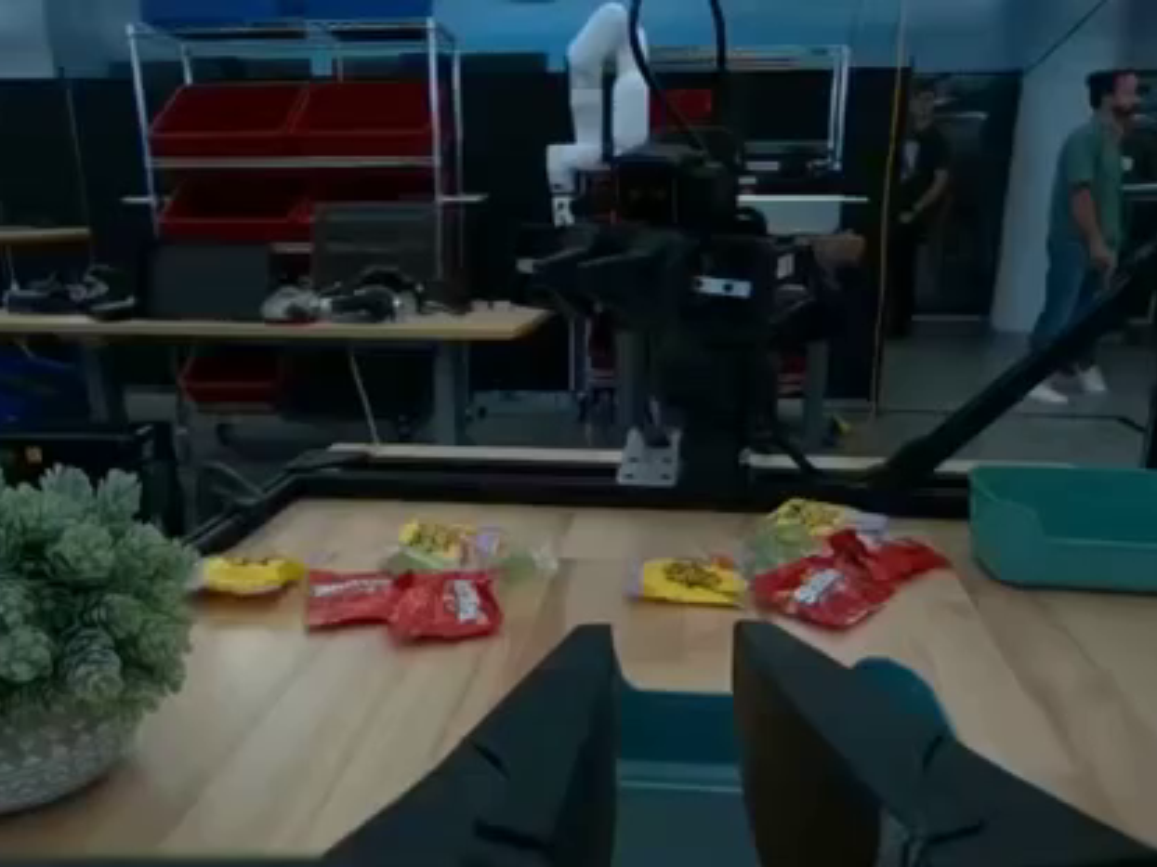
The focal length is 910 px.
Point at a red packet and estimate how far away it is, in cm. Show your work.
Position in the image: (444, 609)
Endpoints: (397, 606), (497, 606)
Span in pixels = 497 - 397 = 100 px
Physical span ~ 6.2 cm
Distance from the camera = focal length * physical span / span in pixels = 910 * 6.2 / 100 = 56.4 cm
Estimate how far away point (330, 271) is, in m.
3.213
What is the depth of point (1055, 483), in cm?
65.7
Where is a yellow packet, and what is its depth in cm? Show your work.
Position in the image: (678, 581)
Endpoints: (639, 579), (745, 585)
Span in pixels = sqrt((745 - 639)**2 + (585 - 579)**2) = 106 px
Physical span ~ 7.1 cm
Distance from the camera = focal length * physical span / span in pixels = 910 * 7.1 / 106 = 61.0 cm
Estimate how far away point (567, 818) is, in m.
0.064
